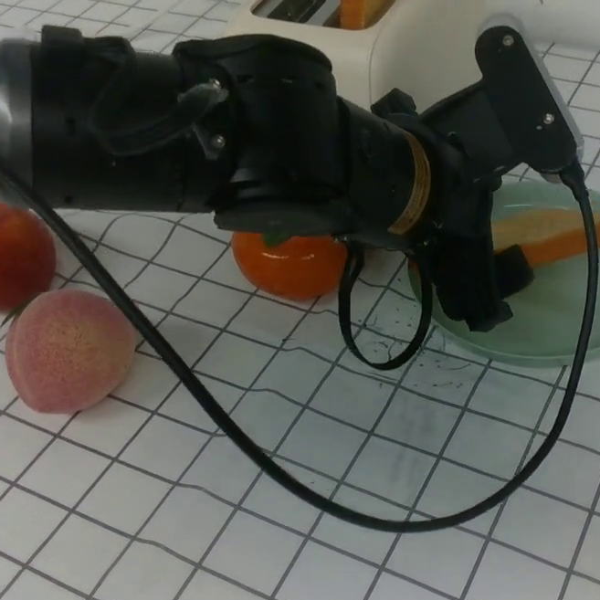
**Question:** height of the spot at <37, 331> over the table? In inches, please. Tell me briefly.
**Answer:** The spot at <37, 331> is 3 inches above the table.

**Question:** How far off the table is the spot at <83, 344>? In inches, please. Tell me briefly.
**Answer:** Relative to the table, the height of the spot at <83, 344> is 2 inches.

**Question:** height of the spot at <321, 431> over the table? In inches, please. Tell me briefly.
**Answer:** The spot at <321, 431> is 0 inches above the table.

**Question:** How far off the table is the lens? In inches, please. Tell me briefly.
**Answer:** The lens's height over the table is 17 inches.

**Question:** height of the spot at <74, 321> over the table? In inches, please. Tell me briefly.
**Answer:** The spot at <74, 321> is 3 inches above the table.

